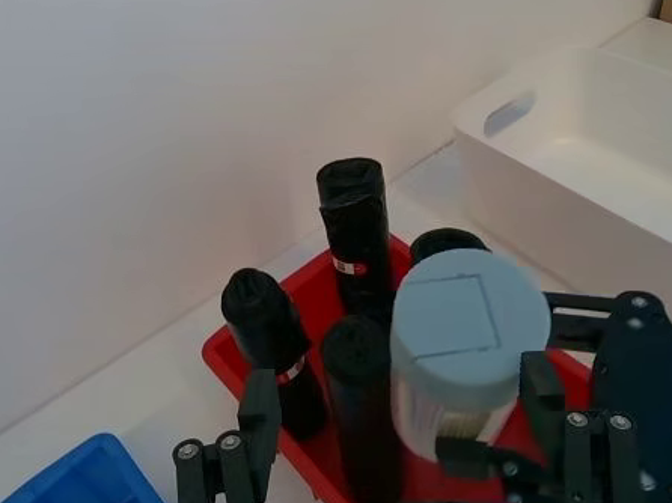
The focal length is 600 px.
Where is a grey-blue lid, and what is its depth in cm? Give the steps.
Location: (470, 310)
Edges: (431, 398), (502, 256)
Span in the image = √((502 - 431)² + (398 - 256)²) = 159 px
Actual span ≈ 5.3 cm
Depth = focal length × actual span / span in the image = 600 × 5.3 / 159 = 20.0 cm
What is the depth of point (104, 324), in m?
0.493
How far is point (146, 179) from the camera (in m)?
0.456
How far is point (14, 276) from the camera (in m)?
0.420
